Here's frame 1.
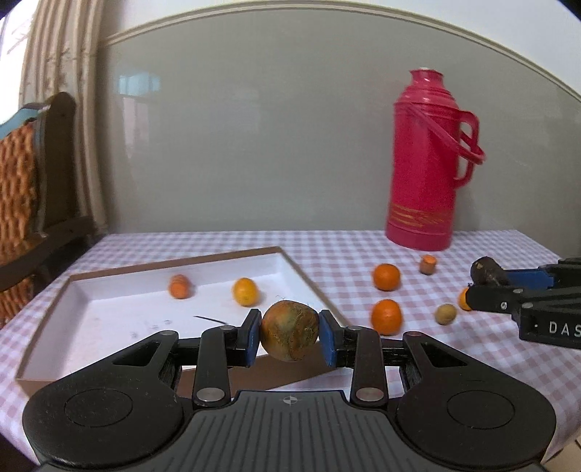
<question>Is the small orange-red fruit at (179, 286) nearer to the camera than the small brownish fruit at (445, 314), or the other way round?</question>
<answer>small brownish fruit</answer>
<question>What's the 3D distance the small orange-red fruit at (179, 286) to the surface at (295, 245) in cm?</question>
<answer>25.2</answer>
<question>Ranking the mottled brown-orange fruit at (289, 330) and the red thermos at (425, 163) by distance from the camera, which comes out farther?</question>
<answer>red thermos</answer>
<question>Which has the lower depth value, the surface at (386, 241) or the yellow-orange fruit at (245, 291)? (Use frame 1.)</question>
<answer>yellow-orange fruit at (245, 291)</answer>
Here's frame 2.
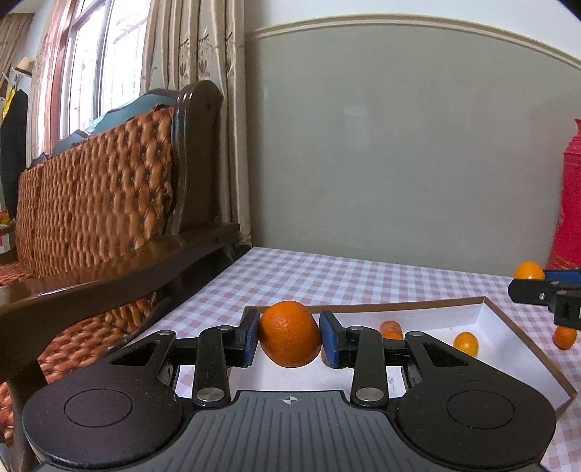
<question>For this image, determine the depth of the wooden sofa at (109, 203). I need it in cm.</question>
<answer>55.3</answer>
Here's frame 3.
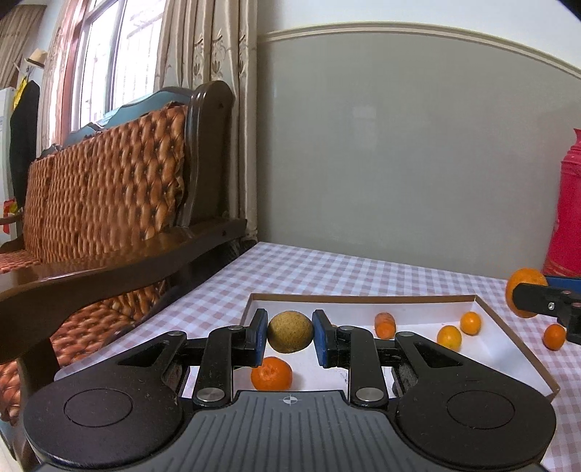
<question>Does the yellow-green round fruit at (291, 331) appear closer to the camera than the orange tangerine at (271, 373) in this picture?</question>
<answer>Yes</answer>
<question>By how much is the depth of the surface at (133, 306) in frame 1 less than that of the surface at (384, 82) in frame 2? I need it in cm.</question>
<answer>14.6</answer>
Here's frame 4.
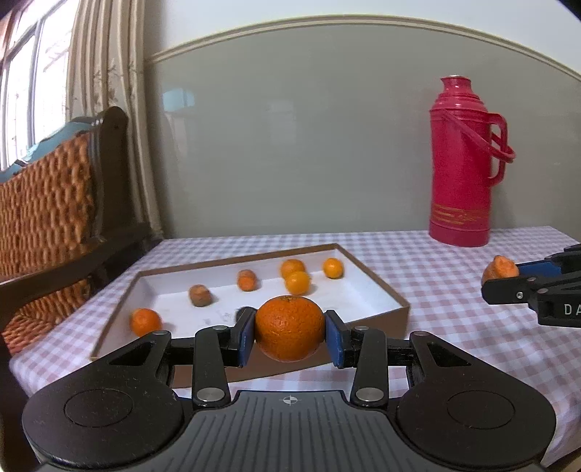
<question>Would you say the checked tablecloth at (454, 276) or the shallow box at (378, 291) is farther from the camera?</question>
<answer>checked tablecloth</answer>
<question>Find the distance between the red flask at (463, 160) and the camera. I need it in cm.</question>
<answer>44.3</answer>
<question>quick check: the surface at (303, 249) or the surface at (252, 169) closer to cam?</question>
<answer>surface at (303, 249)</answer>
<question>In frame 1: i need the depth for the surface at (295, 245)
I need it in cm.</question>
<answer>52.7</answer>
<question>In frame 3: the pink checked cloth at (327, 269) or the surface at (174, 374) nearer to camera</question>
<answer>surface at (174, 374)</answer>
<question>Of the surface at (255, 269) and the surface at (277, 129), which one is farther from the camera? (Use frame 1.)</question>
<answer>surface at (277, 129)</answer>
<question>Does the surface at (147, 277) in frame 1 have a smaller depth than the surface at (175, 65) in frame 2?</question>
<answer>Yes</answer>
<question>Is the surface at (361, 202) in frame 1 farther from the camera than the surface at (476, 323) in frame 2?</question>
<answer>Yes</answer>
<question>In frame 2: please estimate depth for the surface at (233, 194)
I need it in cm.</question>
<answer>61.8</answer>
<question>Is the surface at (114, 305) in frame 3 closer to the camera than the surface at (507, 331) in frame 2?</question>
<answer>No</answer>
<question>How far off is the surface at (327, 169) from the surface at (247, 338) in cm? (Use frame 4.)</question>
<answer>57.5</answer>
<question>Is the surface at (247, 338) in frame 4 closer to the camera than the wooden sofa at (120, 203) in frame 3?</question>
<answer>Yes</answer>
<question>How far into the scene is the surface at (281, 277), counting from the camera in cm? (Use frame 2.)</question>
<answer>48.9</answer>
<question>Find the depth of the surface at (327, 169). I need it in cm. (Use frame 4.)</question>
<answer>62.9</answer>
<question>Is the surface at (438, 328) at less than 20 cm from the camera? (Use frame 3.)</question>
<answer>No</answer>
